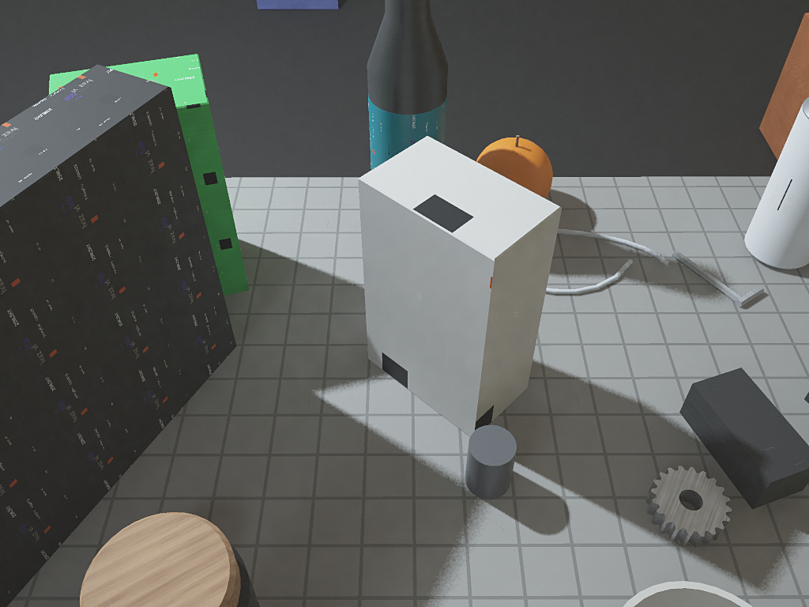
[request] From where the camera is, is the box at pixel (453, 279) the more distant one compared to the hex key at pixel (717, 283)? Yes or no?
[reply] No.
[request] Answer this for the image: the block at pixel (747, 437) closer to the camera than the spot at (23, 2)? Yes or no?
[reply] Yes.
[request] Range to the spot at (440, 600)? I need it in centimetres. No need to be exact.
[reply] Somewhere near 42 centimetres.
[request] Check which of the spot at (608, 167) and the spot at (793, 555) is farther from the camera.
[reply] That's the spot at (608, 167).
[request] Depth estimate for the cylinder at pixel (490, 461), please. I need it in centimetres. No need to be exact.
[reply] Close to 44 centimetres.
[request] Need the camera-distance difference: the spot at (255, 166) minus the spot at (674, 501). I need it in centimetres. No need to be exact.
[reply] 130 centimetres farther.
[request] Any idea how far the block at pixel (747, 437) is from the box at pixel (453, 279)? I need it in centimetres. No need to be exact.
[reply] I get 21 centimetres.
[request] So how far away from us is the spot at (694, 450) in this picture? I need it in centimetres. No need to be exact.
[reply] It's about 49 centimetres away.
